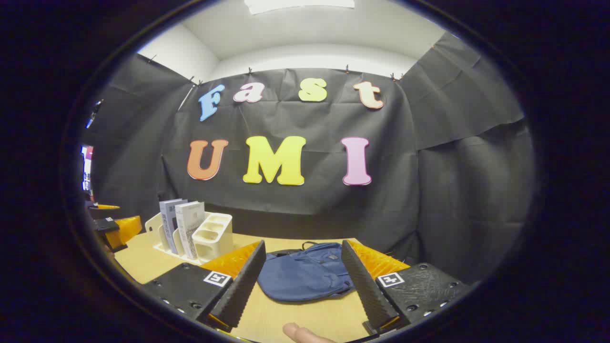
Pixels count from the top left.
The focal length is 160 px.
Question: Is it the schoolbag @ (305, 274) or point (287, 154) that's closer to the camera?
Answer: It's the schoolbag @ (305, 274).

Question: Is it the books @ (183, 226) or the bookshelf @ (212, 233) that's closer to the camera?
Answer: It's the books.

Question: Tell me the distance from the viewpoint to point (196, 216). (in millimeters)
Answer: Point (196, 216) sits about 467 mm away.

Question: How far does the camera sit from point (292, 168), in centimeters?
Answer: I'd say 83.3 cm.

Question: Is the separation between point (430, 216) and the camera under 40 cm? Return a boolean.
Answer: False

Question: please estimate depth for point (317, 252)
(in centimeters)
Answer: Roughly 54.9 cm from the viewpoint.

